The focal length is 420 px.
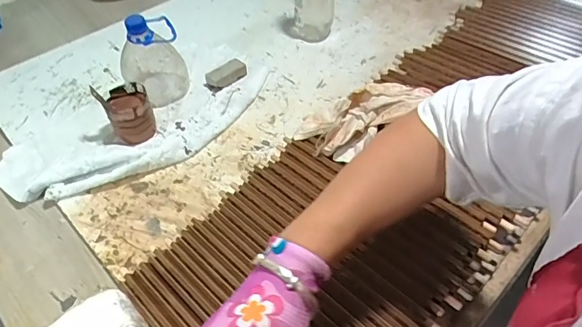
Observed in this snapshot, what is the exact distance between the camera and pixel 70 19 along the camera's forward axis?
924 mm

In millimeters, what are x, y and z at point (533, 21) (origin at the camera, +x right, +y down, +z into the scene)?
(422, -247, 728)

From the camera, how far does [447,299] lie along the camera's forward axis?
42.4cm

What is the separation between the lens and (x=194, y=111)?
687 millimetres

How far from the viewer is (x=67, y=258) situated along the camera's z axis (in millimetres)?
516

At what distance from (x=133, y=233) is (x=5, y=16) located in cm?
73.2

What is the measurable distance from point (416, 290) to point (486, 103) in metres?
0.210

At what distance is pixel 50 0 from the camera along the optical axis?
0.978 metres

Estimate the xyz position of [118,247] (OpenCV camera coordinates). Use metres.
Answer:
(-0.215, 0.105, 0.521)

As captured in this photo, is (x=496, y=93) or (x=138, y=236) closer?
(x=496, y=93)

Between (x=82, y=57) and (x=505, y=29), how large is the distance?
774 mm

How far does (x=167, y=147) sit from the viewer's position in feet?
1.981

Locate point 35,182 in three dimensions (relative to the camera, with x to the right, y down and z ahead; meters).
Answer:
(-0.347, 0.025, 0.567)

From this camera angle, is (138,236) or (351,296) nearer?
(351,296)

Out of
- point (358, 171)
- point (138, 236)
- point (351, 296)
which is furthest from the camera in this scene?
point (138, 236)

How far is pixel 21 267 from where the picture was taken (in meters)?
0.511

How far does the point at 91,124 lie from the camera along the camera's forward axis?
66.7 cm

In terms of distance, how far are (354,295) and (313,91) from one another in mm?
391

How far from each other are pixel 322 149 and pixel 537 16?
1.614ft

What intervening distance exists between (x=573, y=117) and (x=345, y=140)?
0.304m

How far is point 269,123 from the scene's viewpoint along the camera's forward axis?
664 mm

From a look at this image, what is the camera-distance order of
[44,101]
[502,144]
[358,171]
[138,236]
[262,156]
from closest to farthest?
1. [502,144]
2. [358,171]
3. [138,236]
4. [262,156]
5. [44,101]

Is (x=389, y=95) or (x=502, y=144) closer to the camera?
(x=502, y=144)
